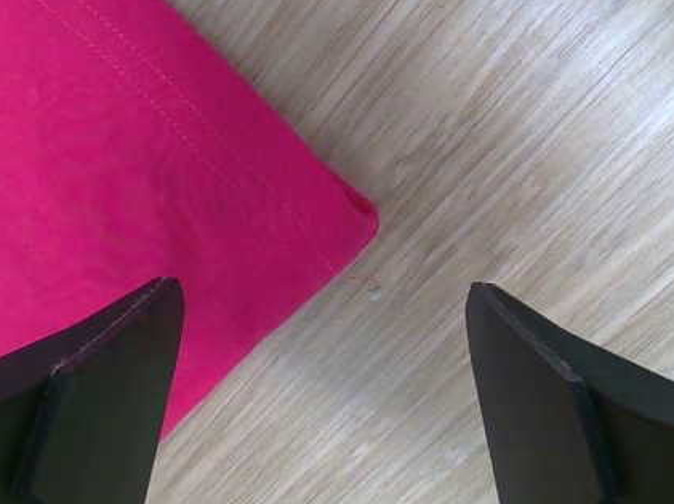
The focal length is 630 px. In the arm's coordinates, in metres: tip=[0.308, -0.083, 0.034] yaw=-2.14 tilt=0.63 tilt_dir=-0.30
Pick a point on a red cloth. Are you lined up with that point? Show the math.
Red cloth: pixel (39, 146)
Going straight down, the gripper lands at: (335, 273)
Offset right in the image: about -0.083 m
Offset up in the image: about 0.031 m
Image right, in the arm's axes = (cos(yaw), sin(yaw)) = (cos(-2.14), sin(-2.14)) = (-0.539, -0.842)
Image up, in the arm's axes = (-sin(yaw), cos(yaw)) = (0.842, -0.539)
Move = offset right * image right + offset up * image up = -0.083 * (-0.539, -0.842) + 0.031 * (0.842, -0.539) = (0.071, 0.053) m
Goal = tip + move = (0.308, -0.083) + (0.071, 0.053) = (0.379, -0.030) m
Length of the move = sqrt(0.071^2 + 0.053^2) = 0.089 m
Lined up (within 0.02 m)? 0.089 >= 0.02, so no
